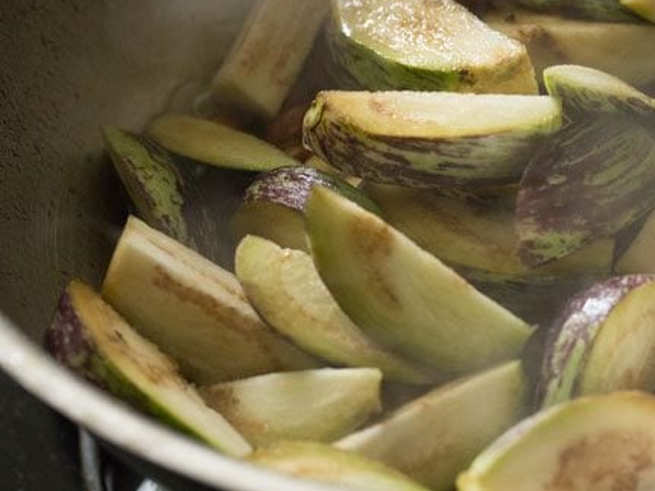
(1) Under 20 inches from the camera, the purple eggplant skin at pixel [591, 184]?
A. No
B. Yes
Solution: B.
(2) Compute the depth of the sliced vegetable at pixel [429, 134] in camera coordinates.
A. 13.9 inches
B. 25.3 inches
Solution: A.
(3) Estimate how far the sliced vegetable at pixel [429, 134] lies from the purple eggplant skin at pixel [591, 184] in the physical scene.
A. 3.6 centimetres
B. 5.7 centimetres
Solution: A.
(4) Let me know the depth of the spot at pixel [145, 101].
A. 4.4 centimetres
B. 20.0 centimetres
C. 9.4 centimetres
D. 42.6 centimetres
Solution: D.
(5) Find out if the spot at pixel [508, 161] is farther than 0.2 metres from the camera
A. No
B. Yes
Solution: B.
